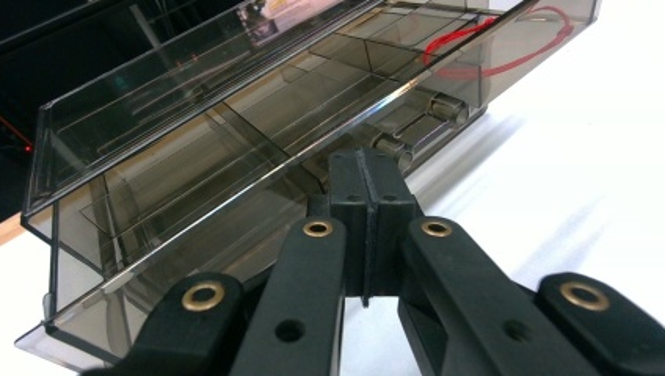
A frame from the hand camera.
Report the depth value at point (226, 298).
2.4 in

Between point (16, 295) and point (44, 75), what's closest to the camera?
point (16, 295)

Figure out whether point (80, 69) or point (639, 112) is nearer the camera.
point (639, 112)

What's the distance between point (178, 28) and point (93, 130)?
61.4 in

